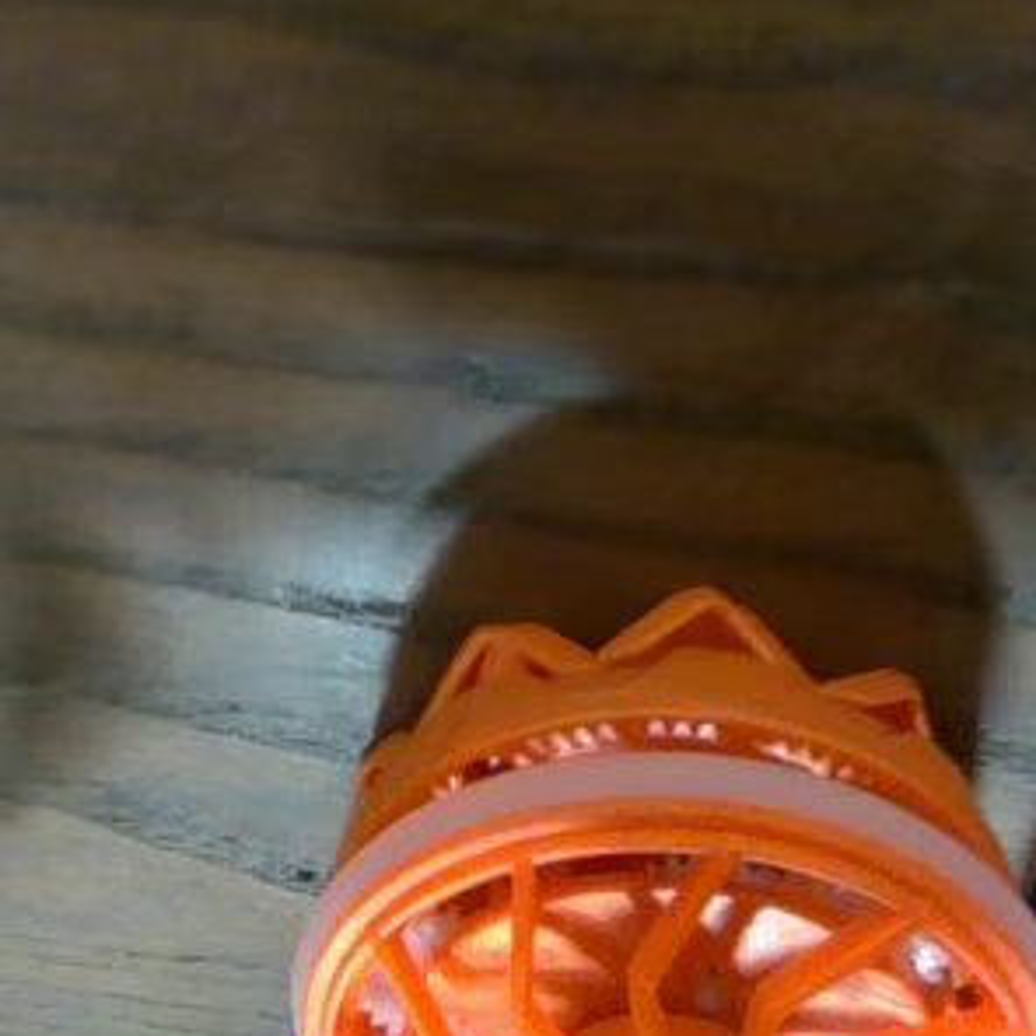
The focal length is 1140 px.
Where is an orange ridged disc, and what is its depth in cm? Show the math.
Pixel: (677, 953)
Endpoints: (334, 880), (1009, 880)
Apparent size = 1009 - 334 = 675 px
Actual size ~ 4.3 cm
Depth = focal length * actual size / apparent size = 1140 * 4.3 / 675 = 7.3 cm
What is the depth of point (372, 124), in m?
0.071
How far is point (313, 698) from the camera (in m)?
0.095
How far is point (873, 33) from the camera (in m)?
0.065
